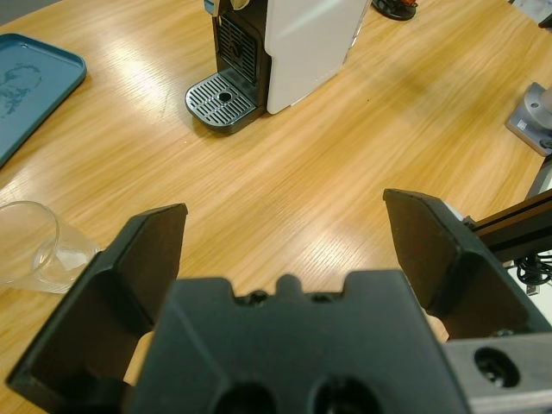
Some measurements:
Operator: Give the 3D distance separating point (389, 84) and point (442, 17).
a. 0.573 m
b. 0.307 m
Robot: b
Operator: I need the depth offset of point (442, 17) relative to point (89, 362), please.
a. 0.285 m
b. 0.944 m
c. 0.518 m
Robot: c
Operator: camera to point (93, 165) distance pls
a. 1.386 m
b. 0.672 m
c. 0.326 m
Robot: c
